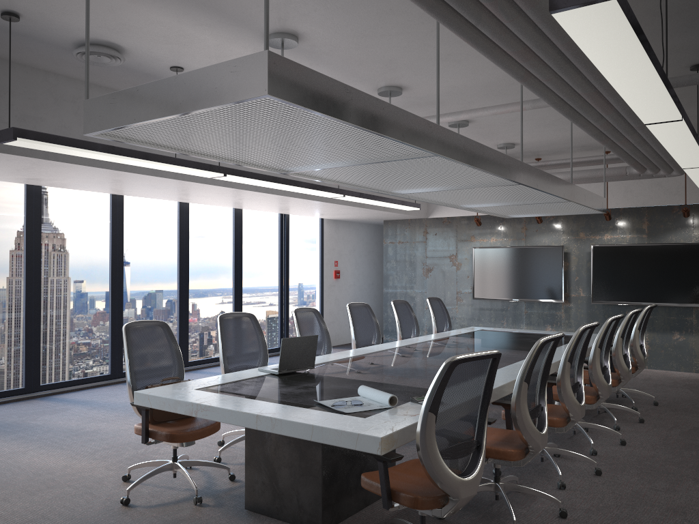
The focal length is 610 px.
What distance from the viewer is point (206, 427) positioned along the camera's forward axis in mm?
4221

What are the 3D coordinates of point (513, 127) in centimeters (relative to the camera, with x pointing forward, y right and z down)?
(769, 209, -170)

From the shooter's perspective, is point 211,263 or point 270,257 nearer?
point 211,263

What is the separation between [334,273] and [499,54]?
8.92 metres

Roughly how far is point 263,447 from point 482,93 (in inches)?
165

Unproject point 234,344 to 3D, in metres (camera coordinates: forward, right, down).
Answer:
(5.23, -0.99, 0.72)

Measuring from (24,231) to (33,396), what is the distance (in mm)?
1981

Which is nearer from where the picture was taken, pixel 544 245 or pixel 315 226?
pixel 544 245

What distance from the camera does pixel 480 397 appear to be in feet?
10.3

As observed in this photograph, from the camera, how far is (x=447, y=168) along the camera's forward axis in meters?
4.59

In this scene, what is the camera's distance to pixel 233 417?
11.3 feet

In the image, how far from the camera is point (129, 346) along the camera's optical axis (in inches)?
170

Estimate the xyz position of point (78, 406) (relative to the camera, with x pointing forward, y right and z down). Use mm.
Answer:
(6805, -3050, 1631)

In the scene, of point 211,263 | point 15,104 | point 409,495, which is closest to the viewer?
point 409,495

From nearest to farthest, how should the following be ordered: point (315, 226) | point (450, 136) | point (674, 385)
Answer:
1. point (450, 136)
2. point (674, 385)
3. point (315, 226)

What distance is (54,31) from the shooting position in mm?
4575

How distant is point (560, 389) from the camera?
439cm

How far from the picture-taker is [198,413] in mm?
3607

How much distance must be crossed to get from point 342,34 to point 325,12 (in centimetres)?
41

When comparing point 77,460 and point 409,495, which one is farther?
point 77,460

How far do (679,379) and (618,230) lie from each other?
2.46m

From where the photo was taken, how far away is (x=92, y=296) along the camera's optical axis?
7986 millimetres

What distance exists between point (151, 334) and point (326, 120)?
232cm
